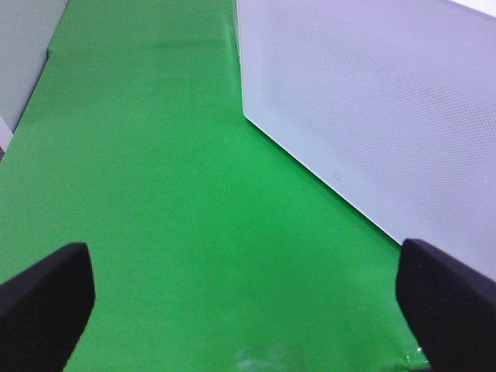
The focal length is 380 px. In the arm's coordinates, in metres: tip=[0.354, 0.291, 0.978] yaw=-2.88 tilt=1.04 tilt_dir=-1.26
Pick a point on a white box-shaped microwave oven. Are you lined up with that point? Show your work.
White box-shaped microwave oven: pixel (374, 91)
Where the gripper would land if lowered vertically: below the picture
Offset right in the picture ≈ 0.103 m
Offset up in the picture ≈ 0.205 m
Picture right, in the arm's axes = (cos(yaw), sin(yaw)) = (cos(-2.88), sin(-2.88)) = (-0.966, -0.259)
Picture up, in the arm's axes = (-sin(yaw), cos(yaw)) = (0.259, -0.966)
Move = offset right × picture right + offset up × picture up = 0.103 × (-0.966, -0.259) + 0.205 × (0.259, -0.966) = (-0.046, -0.225) m
Target = tip + move = (0.354, 0.291) + (-0.046, -0.225) = (0.308, 0.066) m
Distance to move = √((-0.046)² + (-0.225)²) = 0.230 m
Lined up (within 0.02 m)? 0.230 ≥ 0.02, so no
